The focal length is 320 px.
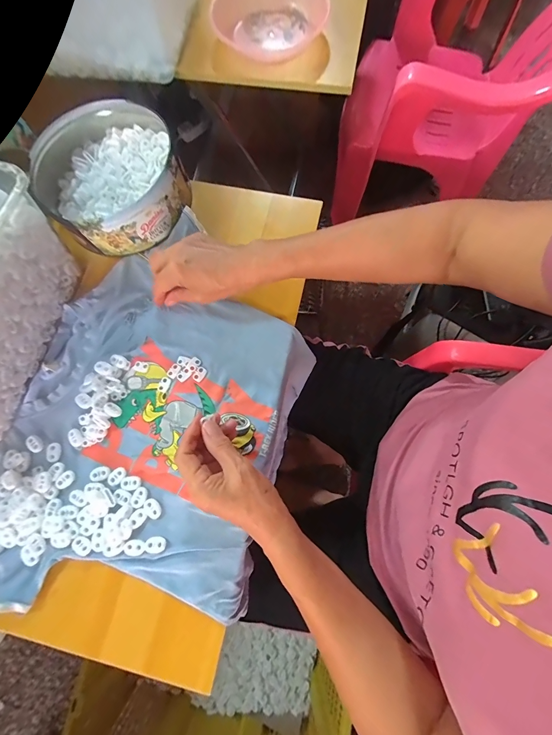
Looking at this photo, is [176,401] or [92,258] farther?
[92,258]

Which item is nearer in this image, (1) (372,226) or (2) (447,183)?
(1) (372,226)

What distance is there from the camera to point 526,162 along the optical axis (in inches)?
42.18

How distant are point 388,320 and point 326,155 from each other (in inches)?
23.51

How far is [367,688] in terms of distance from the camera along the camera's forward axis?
0.271 metres

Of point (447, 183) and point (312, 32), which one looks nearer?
point (312, 32)

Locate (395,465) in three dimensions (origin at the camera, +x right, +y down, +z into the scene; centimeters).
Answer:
(14.5, 11.8, 38.8)

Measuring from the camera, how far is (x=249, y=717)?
687mm

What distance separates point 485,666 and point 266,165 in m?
1.293

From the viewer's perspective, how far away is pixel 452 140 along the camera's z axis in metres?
0.774

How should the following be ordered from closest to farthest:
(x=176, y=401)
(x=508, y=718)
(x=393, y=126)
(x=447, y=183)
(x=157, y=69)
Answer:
(x=508, y=718) → (x=176, y=401) → (x=157, y=69) → (x=393, y=126) → (x=447, y=183)

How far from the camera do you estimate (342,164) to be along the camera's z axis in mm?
841

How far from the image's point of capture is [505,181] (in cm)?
105.8

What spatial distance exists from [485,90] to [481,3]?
116.2 cm

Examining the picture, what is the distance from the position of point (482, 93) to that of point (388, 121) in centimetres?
16.3

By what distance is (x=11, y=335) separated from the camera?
13.98 inches

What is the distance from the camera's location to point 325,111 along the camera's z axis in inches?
37.27

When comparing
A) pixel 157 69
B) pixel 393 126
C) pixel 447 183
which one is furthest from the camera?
pixel 447 183

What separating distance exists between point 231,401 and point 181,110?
1.161 metres

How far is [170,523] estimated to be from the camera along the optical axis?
357mm

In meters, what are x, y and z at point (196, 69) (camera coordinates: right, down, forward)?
(-0.133, -0.498, 0.536)

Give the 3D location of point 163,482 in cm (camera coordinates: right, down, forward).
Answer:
(-12.9, 13.2, 36.7)

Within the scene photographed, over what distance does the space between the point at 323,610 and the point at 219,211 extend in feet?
1.668
